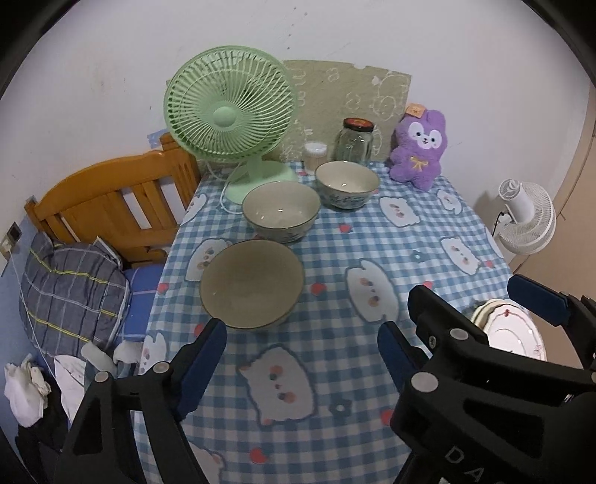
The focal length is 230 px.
Q1. Estimate how far from the lens the spot at (160, 296) is.
A1. Around 32.4 centimetres.

Q2. Estimate how far from the lens the blue checked tablecloth at (335, 261) is.
A2. Around 37.0 centimetres.

Q3. Estimate how far from the lens the purple plush toy at (419, 149) is.
A3. Around 45.0 centimetres.

Q4. Estimate how far from the lens the small white-lidded tub at (316, 153) is.
A4. Around 48.5 centimetres.

Q5. Estimate how far from the lens the patterned bowl at (281, 212) is.
A5. Around 40.2 centimetres.

Q6. Estimate how far from the lens the green fan at (231, 115) is.
A6. Around 27.3 centimetres.

Q7. What distance separates the wide beige bowl at (252, 285) from the camera?
A7. Around 30.2 centimetres.

